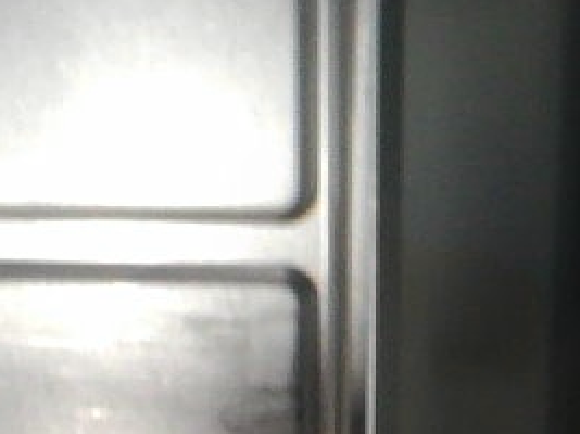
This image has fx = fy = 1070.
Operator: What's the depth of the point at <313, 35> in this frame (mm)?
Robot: 140 mm.
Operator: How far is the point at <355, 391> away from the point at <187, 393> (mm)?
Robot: They're about 24 mm apart.
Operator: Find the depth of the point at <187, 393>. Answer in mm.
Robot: The depth is 155 mm.
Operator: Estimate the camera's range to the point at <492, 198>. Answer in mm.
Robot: That's 146 mm.
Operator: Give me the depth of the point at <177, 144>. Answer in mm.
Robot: Maybe 146 mm.
